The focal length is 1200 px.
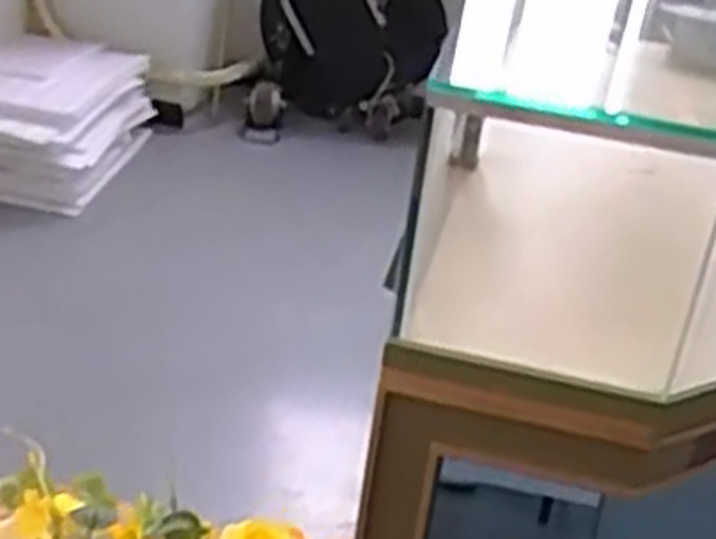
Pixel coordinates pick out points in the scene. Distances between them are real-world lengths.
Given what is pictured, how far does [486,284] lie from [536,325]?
0.116 m

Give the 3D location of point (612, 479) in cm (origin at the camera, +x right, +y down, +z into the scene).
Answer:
(28.8, 23.8, 137.3)

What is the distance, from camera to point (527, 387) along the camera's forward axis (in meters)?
1.309

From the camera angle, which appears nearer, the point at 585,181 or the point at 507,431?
the point at 507,431

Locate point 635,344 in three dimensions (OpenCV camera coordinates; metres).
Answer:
(0.401, 0.109, 1.757)

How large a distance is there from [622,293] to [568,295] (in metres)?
0.089

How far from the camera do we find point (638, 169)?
5.390 ft

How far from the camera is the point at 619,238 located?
1.655 metres

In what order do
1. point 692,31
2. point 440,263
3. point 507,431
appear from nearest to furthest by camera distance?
1. point 507,431
2. point 440,263
3. point 692,31

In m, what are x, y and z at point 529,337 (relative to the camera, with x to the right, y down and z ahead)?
(0.238, 0.095, 1.685)

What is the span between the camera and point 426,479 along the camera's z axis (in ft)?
4.542

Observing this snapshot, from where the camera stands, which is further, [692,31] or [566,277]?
[692,31]

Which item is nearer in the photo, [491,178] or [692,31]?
[491,178]

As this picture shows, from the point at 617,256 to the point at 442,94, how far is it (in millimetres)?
583

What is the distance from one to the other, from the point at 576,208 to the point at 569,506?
3.969ft

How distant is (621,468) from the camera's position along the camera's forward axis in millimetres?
1358

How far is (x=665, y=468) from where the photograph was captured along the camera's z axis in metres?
1.359

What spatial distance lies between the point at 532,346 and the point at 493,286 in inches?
4.93

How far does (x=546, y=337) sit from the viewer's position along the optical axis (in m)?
1.693

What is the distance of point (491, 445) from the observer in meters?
1.368

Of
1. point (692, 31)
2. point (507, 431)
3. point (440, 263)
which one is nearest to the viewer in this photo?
point (507, 431)

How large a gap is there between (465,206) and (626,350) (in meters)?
0.346

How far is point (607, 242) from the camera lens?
65.12 inches
